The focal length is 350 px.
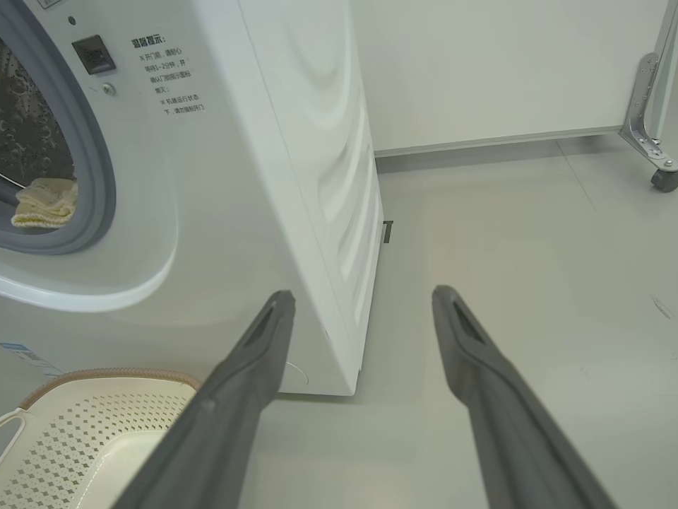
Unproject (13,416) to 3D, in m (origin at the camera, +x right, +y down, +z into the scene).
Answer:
(-0.404, 0.201, 0.445)

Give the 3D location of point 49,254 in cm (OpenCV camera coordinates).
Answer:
(-31.9, 0.0, 40.1)

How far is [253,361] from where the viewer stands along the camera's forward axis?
8.1cm

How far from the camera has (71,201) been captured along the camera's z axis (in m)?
0.397

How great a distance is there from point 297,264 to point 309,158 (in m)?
0.105

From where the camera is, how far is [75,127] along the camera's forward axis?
0.276m

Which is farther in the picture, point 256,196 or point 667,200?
point 667,200

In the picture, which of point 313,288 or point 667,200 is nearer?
point 313,288

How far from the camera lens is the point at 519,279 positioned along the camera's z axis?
0.580 meters

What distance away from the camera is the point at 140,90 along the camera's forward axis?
0.225 metres

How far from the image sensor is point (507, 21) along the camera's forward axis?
0.629m

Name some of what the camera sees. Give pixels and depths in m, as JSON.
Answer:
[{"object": "notice", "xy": [171, 75], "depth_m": 0.214}, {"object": "washing machine", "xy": [252, 211], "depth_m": 0.277}]

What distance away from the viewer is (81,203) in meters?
0.334

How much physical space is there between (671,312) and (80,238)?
76.9 centimetres

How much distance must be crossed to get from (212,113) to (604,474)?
0.522 m

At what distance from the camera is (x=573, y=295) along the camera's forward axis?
0.534 m

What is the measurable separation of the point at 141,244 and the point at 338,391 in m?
0.296
